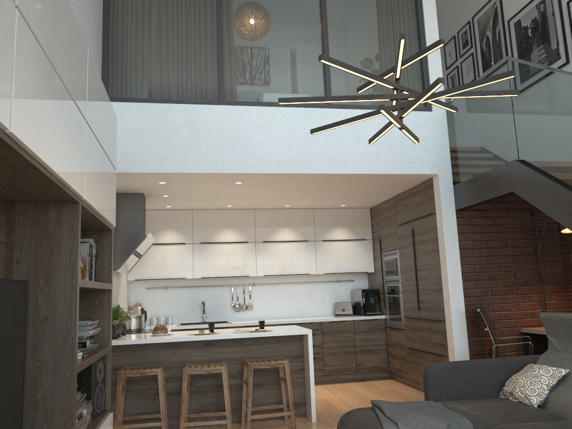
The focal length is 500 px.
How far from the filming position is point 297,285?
7257 millimetres

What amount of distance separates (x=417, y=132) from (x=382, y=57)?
93 cm

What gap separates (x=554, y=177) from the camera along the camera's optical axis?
389 cm

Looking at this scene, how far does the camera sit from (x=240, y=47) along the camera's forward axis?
17.0 ft

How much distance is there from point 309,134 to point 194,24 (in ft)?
5.40

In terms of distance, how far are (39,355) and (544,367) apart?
125 inches

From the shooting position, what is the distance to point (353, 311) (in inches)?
287

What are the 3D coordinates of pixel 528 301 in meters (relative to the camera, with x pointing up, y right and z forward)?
(-0.92, 2.57, 5.26)

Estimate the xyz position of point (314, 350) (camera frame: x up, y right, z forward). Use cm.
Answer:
(-180, 38, 657)

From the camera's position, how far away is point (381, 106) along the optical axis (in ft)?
7.15

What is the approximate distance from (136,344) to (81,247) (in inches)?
78.0

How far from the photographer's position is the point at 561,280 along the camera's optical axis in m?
5.37

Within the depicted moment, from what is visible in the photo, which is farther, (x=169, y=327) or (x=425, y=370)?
(x=169, y=327)

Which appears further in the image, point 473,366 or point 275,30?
point 275,30

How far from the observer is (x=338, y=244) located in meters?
7.14

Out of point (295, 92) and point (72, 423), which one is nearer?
point (72, 423)

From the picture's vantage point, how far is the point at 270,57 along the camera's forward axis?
5216mm

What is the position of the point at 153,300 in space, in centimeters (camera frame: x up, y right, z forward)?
(-119, -183, 685)

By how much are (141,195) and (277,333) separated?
2.26 m

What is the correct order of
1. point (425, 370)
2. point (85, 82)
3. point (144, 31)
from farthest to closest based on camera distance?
1. point (144, 31)
2. point (425, 370)
3. point (85, 82)

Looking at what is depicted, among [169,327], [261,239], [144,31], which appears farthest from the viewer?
[261,239]

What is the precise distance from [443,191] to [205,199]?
2.83 meters

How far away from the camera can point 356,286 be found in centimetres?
742
